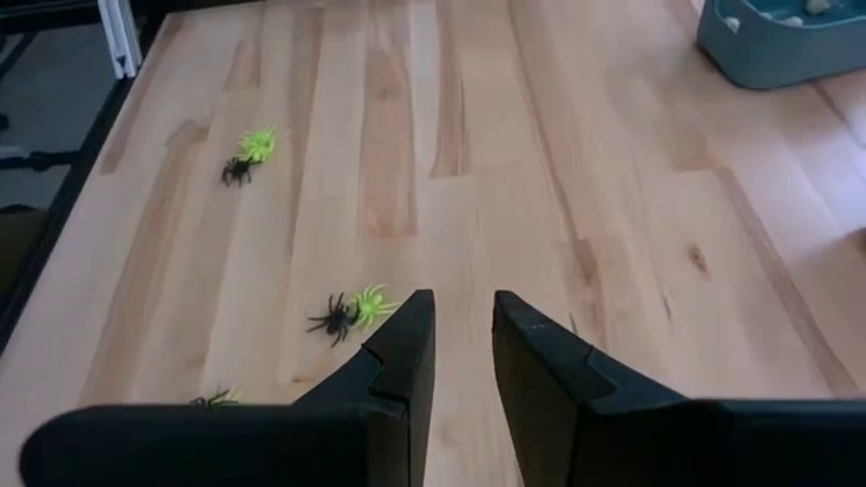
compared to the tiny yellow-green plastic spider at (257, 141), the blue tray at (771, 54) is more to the right in this shot.
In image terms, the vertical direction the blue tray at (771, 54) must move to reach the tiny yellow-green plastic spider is down.
